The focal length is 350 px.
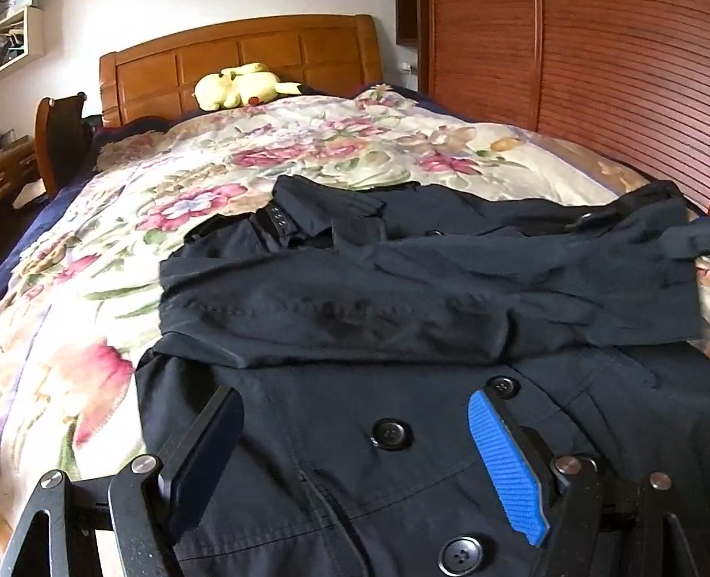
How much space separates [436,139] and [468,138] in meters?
0.10

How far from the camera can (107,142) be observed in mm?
1112

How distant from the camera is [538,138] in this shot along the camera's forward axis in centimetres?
71.3

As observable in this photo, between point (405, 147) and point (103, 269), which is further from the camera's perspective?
point (405, 147)

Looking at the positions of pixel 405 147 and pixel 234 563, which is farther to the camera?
pixel 405 147

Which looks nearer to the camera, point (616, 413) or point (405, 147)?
point (616, 413)

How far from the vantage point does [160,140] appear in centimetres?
110.8

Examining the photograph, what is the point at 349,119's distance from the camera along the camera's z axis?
3.810 feet

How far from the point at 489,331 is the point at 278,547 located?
0.22 metres

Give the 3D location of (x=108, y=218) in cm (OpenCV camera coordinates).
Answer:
(-49.1, -14.6, 58.1)

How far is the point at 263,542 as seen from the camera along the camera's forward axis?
148 millimetres

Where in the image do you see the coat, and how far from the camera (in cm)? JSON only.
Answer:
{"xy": [422, 434], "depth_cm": 21.0}

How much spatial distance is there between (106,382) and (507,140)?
857mm

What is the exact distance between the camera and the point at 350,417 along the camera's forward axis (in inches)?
8.78

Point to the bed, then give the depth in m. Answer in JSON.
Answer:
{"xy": [76, 274], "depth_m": 0.414}

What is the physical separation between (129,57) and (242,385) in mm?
1747

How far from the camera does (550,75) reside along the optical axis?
822mm

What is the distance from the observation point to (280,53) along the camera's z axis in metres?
1.39

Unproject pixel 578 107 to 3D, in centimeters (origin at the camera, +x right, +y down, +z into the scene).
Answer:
(63.7, -52.8, 77.8)
